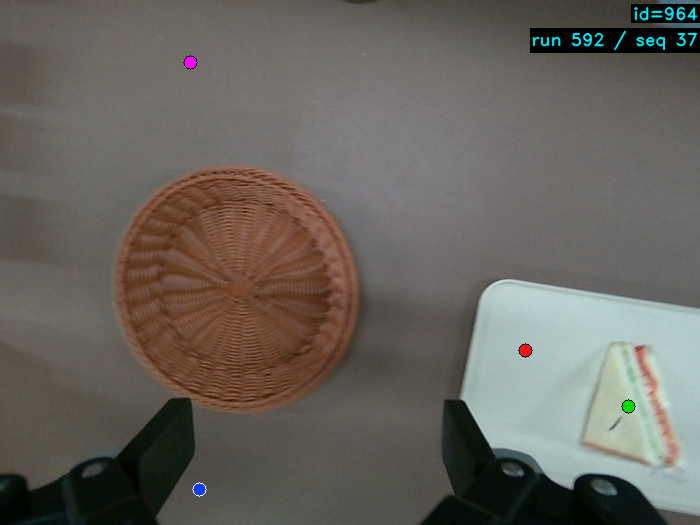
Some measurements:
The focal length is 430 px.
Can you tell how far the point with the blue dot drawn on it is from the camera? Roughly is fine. 23 inches.
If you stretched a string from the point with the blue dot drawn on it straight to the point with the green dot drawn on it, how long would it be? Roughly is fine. 22 inches.
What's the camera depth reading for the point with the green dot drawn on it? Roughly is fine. 19 inches.
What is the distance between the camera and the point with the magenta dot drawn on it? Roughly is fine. 20 inches.
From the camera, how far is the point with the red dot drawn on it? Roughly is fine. 21 inches.
